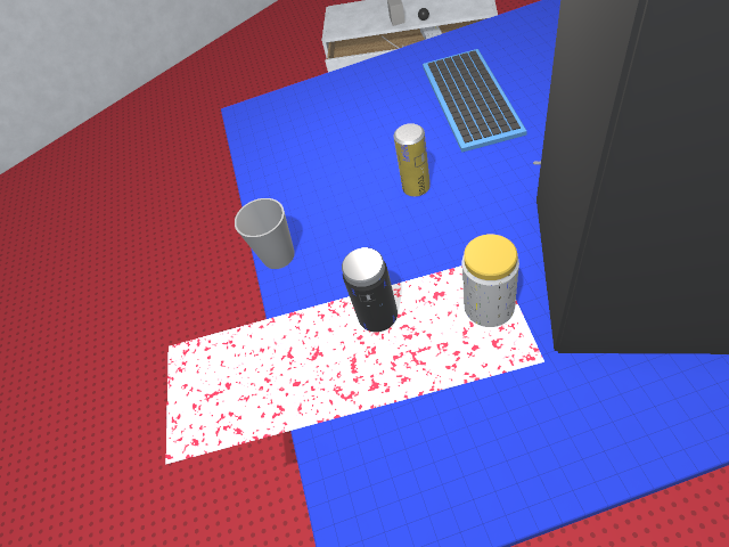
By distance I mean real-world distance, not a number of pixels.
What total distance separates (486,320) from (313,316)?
28.1 cm

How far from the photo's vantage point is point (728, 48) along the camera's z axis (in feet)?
1.242

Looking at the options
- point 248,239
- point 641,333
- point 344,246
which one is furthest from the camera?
point 344,246

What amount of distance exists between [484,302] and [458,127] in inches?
17.89

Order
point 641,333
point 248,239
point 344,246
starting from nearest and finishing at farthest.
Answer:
point 641,333 < point 248,239 < point 344,246

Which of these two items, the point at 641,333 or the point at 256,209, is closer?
the point at 641,333

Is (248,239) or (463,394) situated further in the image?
(248,239)

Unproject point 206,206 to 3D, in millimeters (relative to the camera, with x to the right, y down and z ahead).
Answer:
(-664, -280, 2244)

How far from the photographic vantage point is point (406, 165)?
935 millimetres

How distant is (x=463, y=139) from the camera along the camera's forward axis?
3.430ft

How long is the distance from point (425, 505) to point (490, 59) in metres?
0.955

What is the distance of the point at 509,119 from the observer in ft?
3.450

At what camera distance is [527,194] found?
0.955 meters

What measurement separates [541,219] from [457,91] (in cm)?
39.8

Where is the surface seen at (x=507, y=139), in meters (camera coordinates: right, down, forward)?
(0.279, -0.261, 1.039)

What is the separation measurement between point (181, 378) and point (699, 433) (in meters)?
0.744

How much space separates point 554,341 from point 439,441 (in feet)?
0.728

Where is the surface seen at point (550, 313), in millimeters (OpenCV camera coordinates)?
(280, 61, 802)

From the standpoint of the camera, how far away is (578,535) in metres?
1.320

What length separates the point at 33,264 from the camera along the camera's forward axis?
7.299ft

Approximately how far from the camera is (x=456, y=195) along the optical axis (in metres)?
0.983

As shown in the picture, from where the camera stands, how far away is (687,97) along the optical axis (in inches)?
16.28
